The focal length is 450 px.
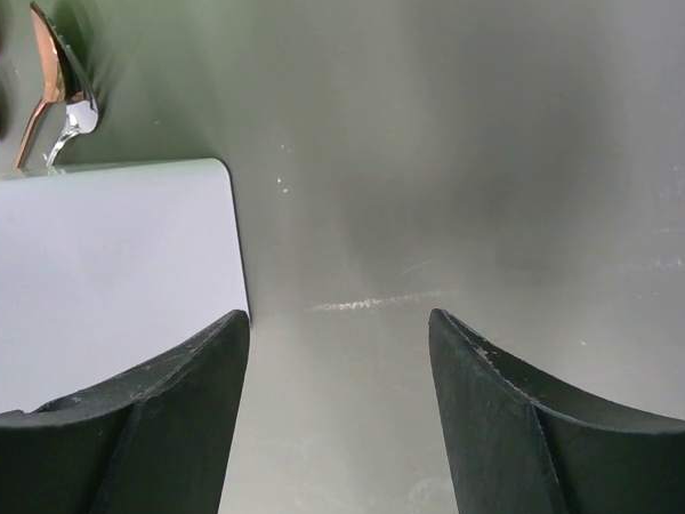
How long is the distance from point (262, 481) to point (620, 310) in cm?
22.0

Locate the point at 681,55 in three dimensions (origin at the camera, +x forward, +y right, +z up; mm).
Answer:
(122, 94, 56)

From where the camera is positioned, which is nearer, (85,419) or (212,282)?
(85,419)

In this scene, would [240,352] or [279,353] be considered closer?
[240,352]

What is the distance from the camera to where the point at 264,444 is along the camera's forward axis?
25.7 cm

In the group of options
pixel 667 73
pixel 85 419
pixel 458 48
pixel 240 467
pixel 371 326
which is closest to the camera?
pixel 85 419

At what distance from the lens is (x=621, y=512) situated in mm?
51

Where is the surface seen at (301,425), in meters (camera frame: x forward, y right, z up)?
(0.237, -0.021, -0.089)

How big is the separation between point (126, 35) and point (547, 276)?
8.74 inches

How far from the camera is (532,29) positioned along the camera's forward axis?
13.7cm

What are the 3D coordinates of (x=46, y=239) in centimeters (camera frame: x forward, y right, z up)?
(14.1, -9.3, 0.6)

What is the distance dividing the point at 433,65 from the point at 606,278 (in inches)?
3.66

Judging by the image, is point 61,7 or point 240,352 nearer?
point 240,352

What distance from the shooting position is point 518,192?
15.2 centimetres

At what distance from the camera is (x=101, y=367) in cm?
16.0

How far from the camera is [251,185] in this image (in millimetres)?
208

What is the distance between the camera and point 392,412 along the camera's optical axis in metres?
0.206

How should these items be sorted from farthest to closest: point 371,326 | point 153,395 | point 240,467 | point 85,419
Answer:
point 240,467 > point 371,326 > point 153,395 > point 85,419

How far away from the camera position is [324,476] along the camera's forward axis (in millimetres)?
240

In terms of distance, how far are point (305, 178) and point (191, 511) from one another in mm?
133

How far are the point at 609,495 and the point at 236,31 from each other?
199mm

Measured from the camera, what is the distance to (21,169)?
296 mm
